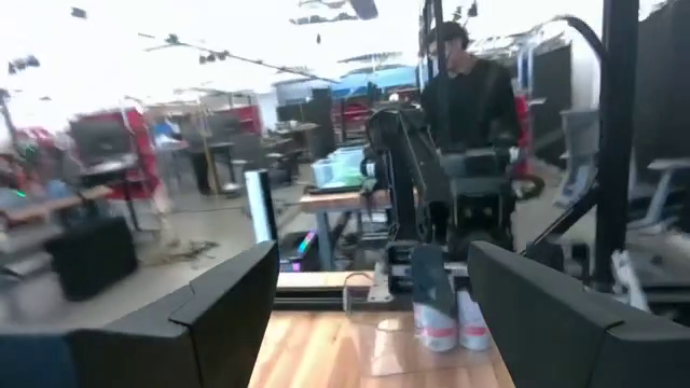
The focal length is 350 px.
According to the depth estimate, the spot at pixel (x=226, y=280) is eight centimetres from the camera.
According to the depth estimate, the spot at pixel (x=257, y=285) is eight centimetres from the camera.
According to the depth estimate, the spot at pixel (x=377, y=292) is seventy-five centimetres from the camera.
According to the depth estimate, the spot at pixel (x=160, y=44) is four hundred two centimetres from the camera.
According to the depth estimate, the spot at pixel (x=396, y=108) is sixty-one centimetres from the camera.
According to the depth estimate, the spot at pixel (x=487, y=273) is nine centimetres from the camera.
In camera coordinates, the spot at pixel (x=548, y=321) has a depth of seven centimetres.
